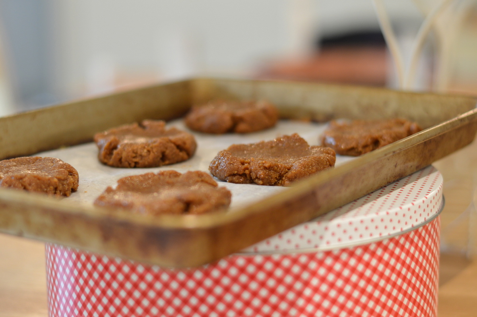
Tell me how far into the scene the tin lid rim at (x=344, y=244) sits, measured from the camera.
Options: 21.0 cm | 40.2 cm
40.2 cm
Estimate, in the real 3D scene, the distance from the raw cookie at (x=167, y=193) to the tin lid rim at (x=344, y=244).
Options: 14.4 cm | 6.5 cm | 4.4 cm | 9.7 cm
9.7 cm
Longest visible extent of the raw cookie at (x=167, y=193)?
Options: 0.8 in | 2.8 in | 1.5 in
2.8 in
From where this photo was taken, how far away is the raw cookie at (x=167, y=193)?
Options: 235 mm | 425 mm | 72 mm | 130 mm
425 mm
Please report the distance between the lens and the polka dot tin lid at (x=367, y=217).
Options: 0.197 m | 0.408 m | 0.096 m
0.408 m
